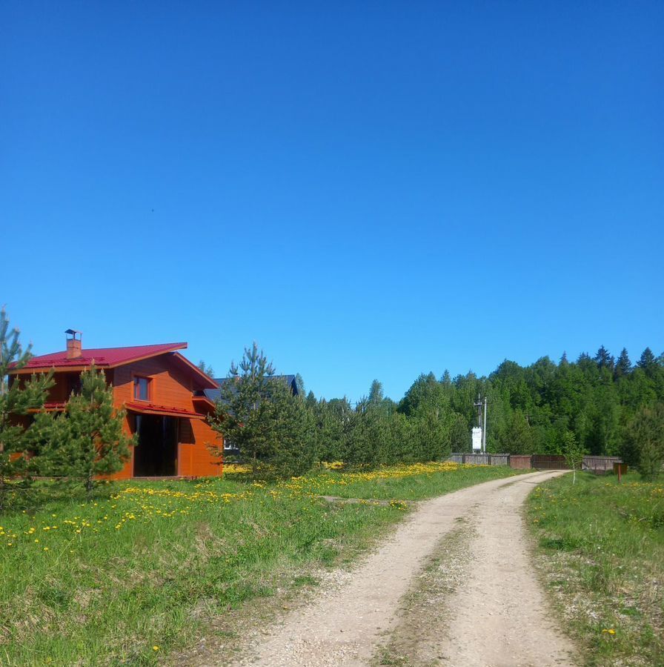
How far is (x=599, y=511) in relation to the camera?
646 inches

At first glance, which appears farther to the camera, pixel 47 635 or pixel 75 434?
pixel 75 434

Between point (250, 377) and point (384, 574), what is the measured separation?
15.3 metres

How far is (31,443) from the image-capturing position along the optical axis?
13.3m

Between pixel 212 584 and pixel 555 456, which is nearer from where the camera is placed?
pixel 212 584

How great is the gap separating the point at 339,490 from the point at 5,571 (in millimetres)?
12842

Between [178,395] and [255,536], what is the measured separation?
64.3 feet

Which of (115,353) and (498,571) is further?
(115,353)

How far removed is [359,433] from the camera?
32562mm

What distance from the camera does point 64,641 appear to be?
20.2ft

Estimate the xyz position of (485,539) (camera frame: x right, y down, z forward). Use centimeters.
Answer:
(310, 419, 1204)

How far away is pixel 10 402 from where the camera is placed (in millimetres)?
13109

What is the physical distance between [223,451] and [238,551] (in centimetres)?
1454

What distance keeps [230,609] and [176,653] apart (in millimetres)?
1337

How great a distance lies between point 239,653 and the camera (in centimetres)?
581

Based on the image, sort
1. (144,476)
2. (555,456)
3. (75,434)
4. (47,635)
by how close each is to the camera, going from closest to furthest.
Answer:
(47,635) < (75,434) < (144,476) < (555,456)

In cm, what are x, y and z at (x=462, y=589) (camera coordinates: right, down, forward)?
(176, 347, 805)

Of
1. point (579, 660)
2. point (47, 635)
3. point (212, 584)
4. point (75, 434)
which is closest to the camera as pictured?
point (579, 660)

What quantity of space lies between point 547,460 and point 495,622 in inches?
2346

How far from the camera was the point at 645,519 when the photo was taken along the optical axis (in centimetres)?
1544

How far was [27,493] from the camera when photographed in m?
13.2

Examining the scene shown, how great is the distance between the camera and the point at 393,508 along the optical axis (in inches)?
639

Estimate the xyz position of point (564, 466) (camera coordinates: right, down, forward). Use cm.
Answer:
(2393, 1370, 6112)
